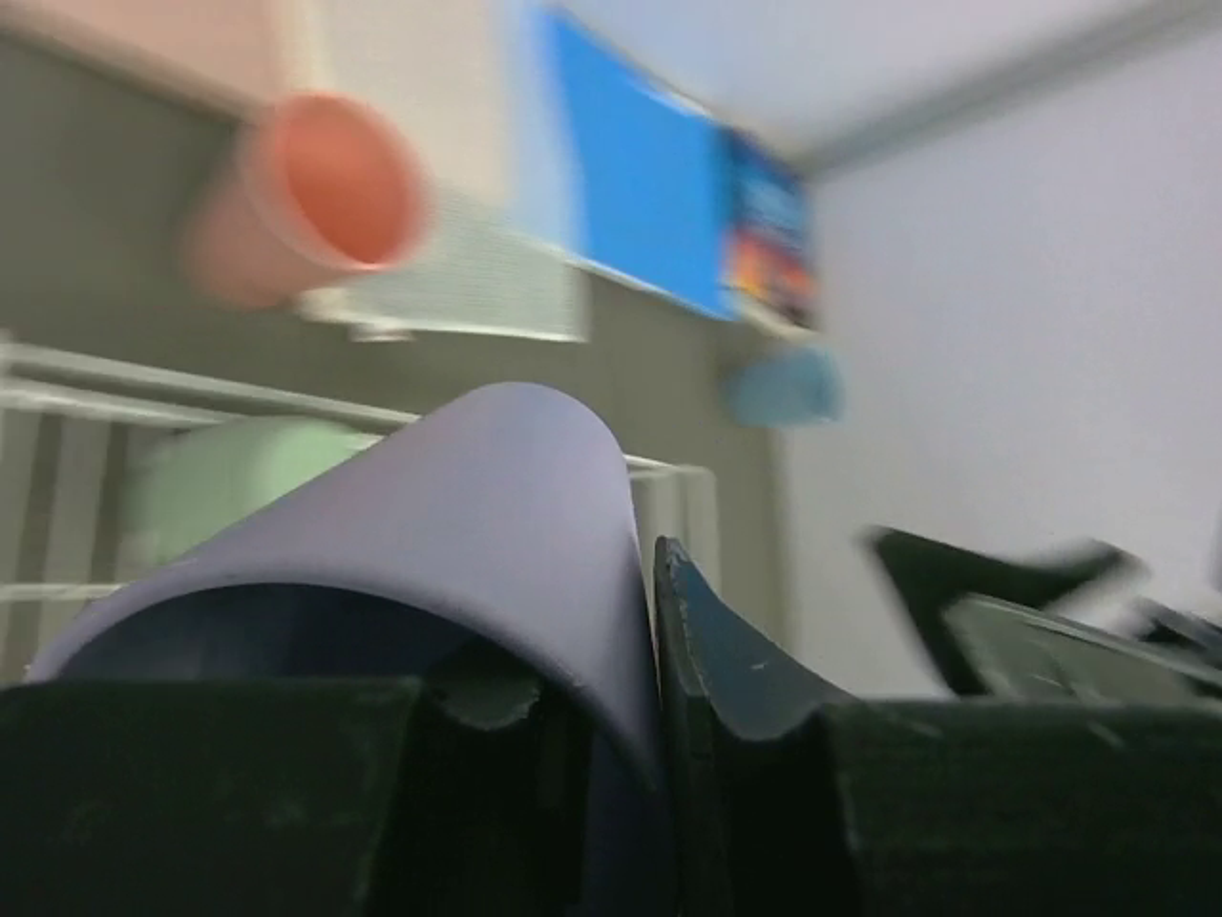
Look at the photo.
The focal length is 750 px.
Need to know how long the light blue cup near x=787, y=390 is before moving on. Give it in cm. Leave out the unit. 12.3
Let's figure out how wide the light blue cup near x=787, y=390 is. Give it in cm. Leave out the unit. 7.3
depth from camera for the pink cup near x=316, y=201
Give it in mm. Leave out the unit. 411
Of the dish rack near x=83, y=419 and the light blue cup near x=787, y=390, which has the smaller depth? dish rack
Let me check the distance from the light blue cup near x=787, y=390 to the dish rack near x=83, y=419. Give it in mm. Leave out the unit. 577
